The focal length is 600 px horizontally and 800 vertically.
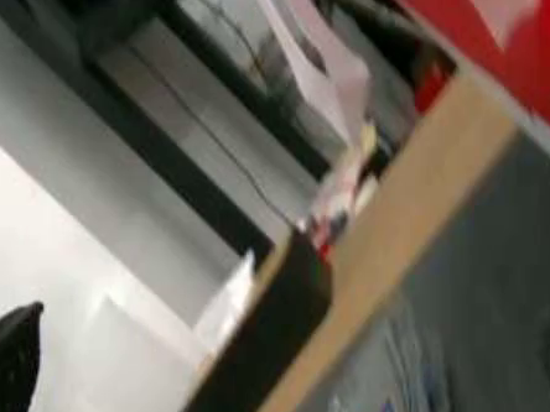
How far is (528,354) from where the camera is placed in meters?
0.37

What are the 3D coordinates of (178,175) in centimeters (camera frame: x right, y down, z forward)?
(-16.4, -3.7, 102.0)

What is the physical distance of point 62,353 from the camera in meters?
0.99

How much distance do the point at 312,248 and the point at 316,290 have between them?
0.06 meters

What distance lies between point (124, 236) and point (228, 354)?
312mm

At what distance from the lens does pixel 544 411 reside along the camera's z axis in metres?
0.33

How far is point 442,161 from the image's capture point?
0.69m

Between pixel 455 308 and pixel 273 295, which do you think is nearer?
pixel 455 308

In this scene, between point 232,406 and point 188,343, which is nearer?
point 232,406

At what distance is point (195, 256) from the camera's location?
42.61 inches

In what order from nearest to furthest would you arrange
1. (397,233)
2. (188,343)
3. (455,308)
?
(455,308) < (397,233) < (188,343)

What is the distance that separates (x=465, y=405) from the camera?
39.4 cm

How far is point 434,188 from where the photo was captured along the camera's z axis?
26.23 inches

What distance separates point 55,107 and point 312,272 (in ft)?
1.80

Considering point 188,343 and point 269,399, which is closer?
point 269,399

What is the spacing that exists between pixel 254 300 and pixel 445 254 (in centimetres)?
27.1

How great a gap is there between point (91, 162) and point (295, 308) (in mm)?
475

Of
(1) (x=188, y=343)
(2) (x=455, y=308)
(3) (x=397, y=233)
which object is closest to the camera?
(2) (x=455, y=308)

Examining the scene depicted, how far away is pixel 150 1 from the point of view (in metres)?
1.14

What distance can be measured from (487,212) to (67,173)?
693mm

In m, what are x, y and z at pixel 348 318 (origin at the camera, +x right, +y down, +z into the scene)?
(0.082, 0.097, 0.676)

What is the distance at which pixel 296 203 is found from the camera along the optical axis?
4.496ft

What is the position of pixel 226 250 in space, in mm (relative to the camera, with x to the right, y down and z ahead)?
(-97, 68, 1160)
